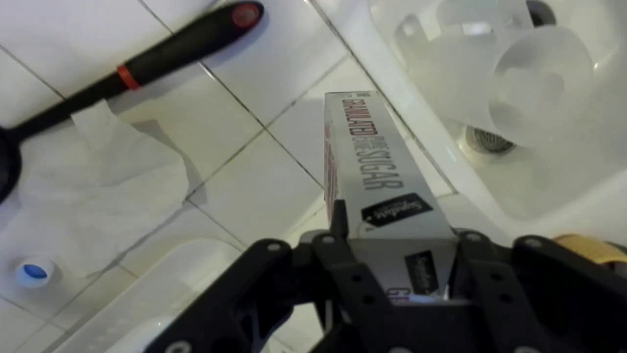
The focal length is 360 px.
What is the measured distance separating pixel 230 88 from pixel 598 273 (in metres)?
0.312

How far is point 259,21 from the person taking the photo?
32.5cm

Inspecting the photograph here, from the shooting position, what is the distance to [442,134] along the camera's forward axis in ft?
1.266

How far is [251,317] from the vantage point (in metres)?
0.099

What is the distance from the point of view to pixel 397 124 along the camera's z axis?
37.9cm

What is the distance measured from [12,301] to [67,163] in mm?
198

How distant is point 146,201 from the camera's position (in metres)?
0.365

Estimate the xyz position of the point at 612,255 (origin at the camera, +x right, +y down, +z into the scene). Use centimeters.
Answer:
(36.3, 9.3, 44.1)

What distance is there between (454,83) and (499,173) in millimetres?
223

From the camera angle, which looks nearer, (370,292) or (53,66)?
(370,292)

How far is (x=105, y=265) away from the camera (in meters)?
0.393

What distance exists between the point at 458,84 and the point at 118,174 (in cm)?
35.7

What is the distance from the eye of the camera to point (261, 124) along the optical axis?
1.189ft

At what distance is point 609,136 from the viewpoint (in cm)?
50.8

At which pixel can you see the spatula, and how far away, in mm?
(196, 46), 307 mm

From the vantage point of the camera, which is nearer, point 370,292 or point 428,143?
point 370,292

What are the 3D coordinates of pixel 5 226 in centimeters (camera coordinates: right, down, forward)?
(-31.7, 4.9, 36.8)

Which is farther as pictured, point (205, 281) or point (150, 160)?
point (205, 281)
